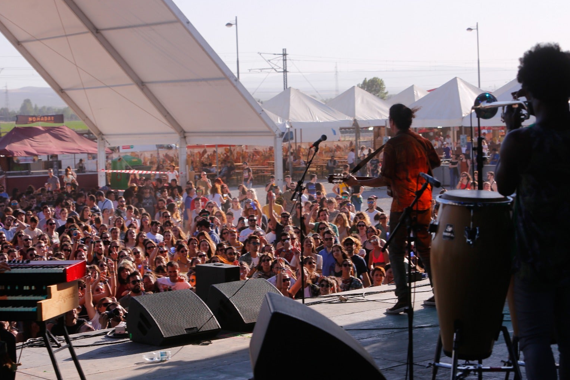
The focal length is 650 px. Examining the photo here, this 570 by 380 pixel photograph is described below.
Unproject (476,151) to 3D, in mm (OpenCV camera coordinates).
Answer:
(983, -196, 3347)

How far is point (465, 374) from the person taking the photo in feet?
9.77

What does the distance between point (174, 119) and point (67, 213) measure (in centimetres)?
373

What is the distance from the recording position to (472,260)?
9.05 ft

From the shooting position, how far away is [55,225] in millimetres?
11221

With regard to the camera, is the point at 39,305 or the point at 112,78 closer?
the point at 39,305

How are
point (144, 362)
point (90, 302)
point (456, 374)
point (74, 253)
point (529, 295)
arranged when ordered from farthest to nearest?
point (74, 253) > point (90, 302) > point (144, 362) > point (456, 374) > point (529, 295)

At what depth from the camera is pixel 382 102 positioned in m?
23.5

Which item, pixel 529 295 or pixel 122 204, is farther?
pixel 122 204

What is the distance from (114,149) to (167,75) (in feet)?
42.3

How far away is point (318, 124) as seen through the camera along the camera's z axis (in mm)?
20821

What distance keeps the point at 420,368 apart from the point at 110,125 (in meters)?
13.9

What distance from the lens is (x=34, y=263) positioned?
11.9 ft

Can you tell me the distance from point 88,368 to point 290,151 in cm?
2242

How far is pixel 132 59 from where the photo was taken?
1357cm

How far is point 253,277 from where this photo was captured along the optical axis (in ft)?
22.7

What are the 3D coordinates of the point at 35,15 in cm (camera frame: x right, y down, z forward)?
(-504, -351, 1319)

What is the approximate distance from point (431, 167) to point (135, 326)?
2589 mm

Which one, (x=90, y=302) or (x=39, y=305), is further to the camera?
(x=90, y=302)

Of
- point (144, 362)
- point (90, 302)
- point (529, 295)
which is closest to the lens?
point (529, 295)

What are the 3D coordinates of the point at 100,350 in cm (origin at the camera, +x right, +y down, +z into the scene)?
(-140, 122, 494)

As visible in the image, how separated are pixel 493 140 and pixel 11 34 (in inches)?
1125

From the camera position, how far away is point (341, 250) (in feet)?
25.9
